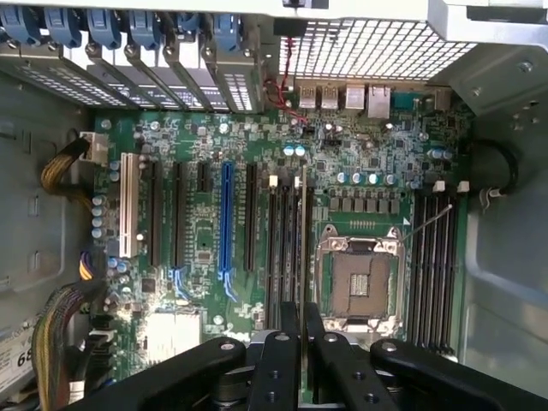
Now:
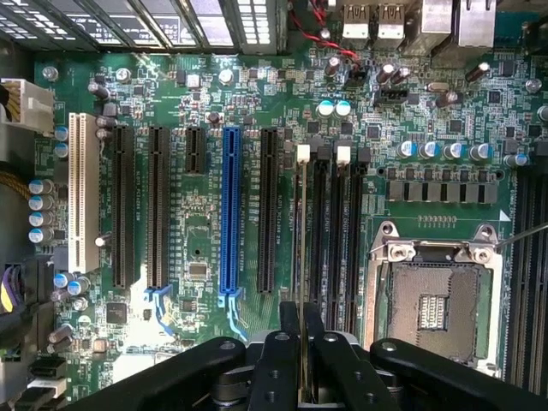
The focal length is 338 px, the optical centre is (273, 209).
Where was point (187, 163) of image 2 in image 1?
[197, 185]
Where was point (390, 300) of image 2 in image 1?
[331, 277]
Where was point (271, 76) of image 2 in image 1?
[253, 128]
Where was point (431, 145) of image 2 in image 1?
[356, 175]
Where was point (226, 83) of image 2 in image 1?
[224, 132]
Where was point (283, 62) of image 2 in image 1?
[261, 119]
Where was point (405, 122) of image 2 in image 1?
[341, 159]
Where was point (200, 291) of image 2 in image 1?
[206, 270]
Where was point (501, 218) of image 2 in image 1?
[404, 223]
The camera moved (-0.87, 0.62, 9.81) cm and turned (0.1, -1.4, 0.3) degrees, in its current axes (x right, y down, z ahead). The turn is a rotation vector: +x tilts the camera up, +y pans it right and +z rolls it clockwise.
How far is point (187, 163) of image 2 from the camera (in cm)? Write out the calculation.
Match in image 1: (197, 185)
Lens distortion: small
Without the rotation = (197, 185) rotated by (-0.1, 1.4, -0.3) degrees = (206, 186)
Shift in y = 186 - 163 = 23 px
Pixels from centre = 186 - 209 = -23 px
Depth = (focal length * move down - pixels from centre * move ahead) / shift = (338 * 0.62 - (-23) * 9.81) / 23 = (209.56 - (-225.63)) / 23 = 435.19 / 23 = 18.9 cm
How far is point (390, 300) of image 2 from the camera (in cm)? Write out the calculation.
Match in image 1: (331, 277)
Lens distortion: small
Without the rotation = (331, 277) rotated by (-0.1, 1.4, -0.3) degrees = (340, 278)
Shift in x = 340 - 390 = -50 px
Pixels from centre = 340 - 273 = 67 px
Depth = (focal length * move right - pixels from centre * move ahead) / shift = (338 * (-0.87) - 67 * 9.81) / (-50) = (-294.06 - 657.27) / (-50) = -951.33 / (-50) = 19.0 cm
